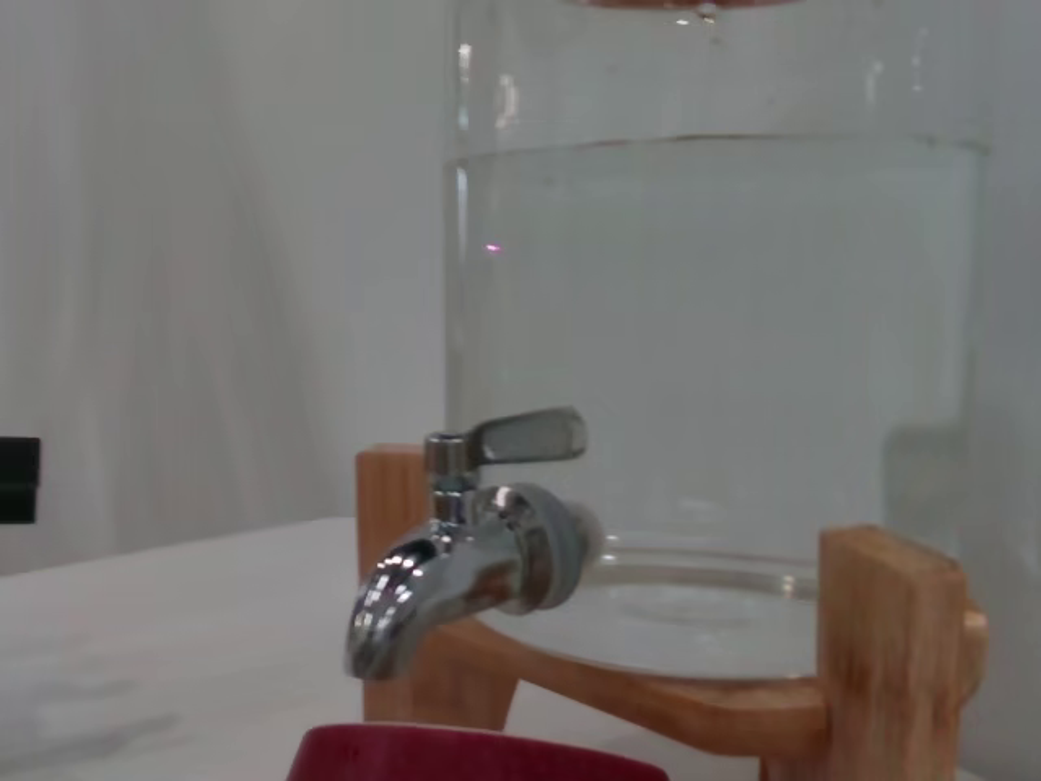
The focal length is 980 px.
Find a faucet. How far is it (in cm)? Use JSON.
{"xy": [508, 549], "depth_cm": 24.2}
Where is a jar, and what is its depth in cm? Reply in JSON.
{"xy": [713, 204], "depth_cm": 23.2}
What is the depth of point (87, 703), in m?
0.451
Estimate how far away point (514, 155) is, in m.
0.250
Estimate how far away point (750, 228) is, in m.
0.231
